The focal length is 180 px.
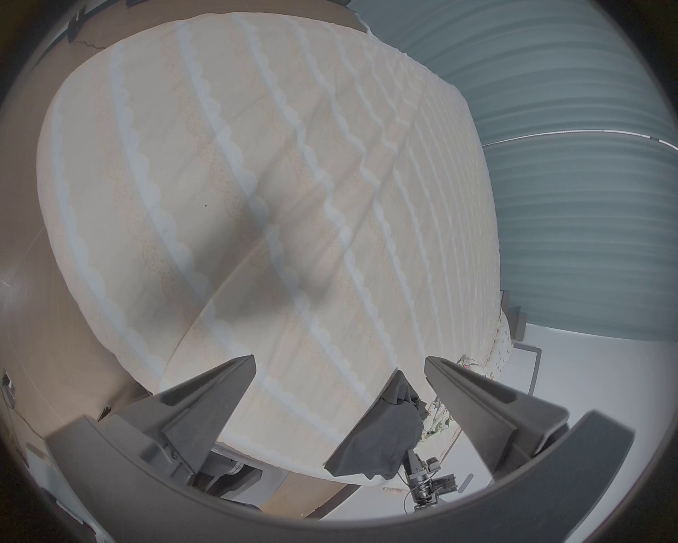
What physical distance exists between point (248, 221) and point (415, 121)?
38.7 cm

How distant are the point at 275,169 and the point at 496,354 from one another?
5.151 ft

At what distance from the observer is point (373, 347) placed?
250 millimetres

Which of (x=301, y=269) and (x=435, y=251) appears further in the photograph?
(x=435, y=251)

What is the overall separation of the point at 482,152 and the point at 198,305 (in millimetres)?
1292

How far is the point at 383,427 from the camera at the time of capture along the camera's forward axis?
254 millimetres

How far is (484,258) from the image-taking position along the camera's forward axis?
2.123ft

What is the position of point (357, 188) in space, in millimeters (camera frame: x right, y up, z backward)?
(24, 100, -209)

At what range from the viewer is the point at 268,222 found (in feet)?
0.502

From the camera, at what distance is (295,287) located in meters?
0.174

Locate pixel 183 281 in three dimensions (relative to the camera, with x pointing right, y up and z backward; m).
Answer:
(-0.118, -0.008, -0.115)

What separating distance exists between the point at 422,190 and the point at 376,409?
1.286ft

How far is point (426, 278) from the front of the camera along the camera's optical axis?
324mm

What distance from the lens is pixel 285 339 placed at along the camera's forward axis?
17.1 cm

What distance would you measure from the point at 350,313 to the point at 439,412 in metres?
0.522

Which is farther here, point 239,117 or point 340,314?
point 340,314

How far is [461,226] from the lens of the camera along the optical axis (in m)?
0.436

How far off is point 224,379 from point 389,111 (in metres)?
0.389

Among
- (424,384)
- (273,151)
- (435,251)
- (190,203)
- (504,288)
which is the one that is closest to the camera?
(190,203)

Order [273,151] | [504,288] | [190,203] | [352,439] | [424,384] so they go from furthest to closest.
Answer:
1. [504,288]
2. [424,384]
3. [352,439]
4. [273,151]
5. [190,203]

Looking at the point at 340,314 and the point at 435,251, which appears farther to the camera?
the point at 435,251

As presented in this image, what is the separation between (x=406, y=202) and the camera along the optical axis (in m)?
0.273

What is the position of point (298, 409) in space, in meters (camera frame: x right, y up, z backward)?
(-0.047, -0.164, -0.183)
